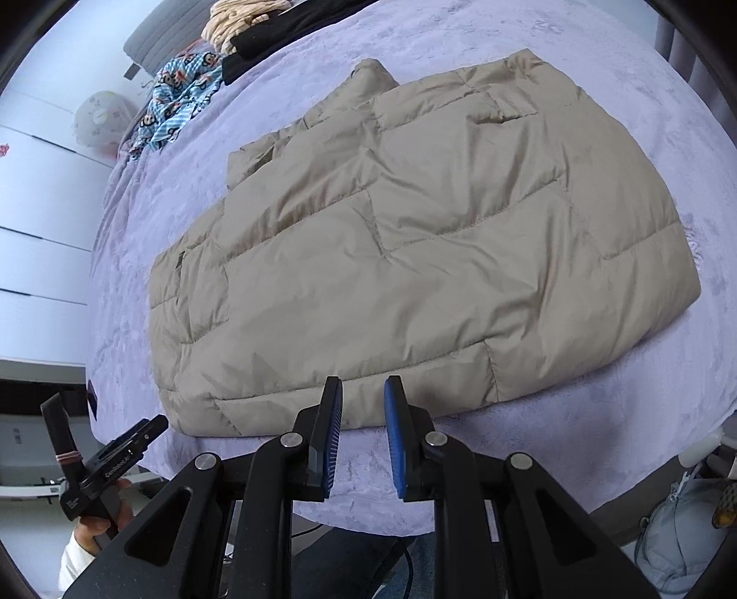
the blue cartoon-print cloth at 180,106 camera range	22.0 in
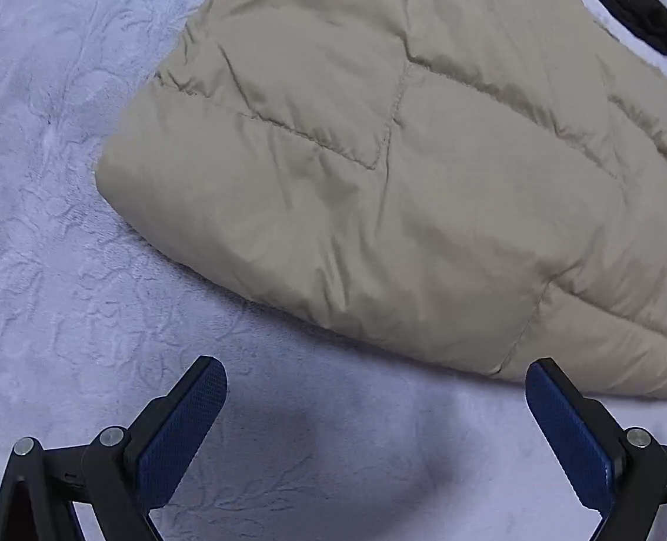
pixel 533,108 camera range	5.4 in
